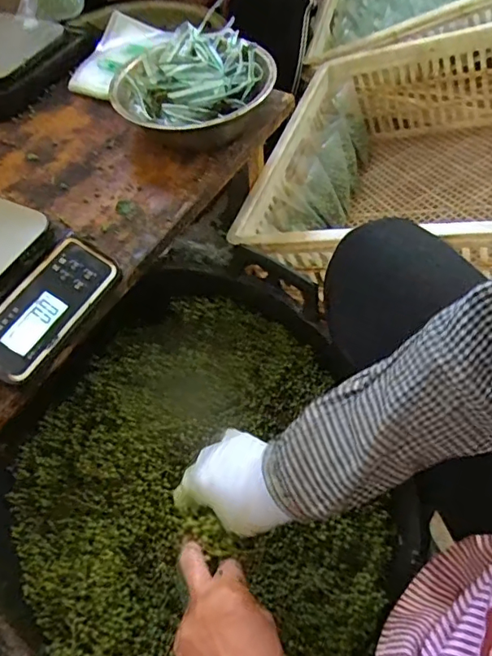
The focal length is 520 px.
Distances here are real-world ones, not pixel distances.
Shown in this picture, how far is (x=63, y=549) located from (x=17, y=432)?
0.155m

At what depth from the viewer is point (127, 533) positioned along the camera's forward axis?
1.790 feet

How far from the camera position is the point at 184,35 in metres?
0.641

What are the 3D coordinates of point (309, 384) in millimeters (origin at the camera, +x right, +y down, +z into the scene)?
(76, 68, 618)

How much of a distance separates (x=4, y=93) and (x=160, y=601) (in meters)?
0.648

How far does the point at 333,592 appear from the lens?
513 mm

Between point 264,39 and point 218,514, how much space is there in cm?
88.3

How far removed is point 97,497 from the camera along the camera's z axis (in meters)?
0.573

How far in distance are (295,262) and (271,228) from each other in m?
0.067

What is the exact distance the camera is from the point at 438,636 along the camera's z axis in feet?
1.168

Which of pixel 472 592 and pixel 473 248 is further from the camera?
pixel 473 248

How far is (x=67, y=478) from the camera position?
591 millimetres

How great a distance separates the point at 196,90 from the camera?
58.6 centimetres

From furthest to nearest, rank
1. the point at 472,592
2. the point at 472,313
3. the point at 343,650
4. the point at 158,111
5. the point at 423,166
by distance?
the point at 423,166 → the point at 158,111 → the point at 343,650 → the point at 472,592 → the point at 472,313

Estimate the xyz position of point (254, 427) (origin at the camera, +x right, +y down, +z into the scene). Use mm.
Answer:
(9, 116, 599)

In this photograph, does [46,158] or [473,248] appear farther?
[46,158]

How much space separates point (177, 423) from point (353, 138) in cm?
57.7

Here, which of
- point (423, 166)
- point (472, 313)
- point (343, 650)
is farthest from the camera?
point (423, 166)

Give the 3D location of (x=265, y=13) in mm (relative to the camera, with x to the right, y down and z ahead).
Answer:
(35, -561, 917)

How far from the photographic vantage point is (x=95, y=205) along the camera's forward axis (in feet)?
1.889

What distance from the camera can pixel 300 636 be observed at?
49.6 centimetres

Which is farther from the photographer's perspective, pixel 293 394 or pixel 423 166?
pixel 423 166

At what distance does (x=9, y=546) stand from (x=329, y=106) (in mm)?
778
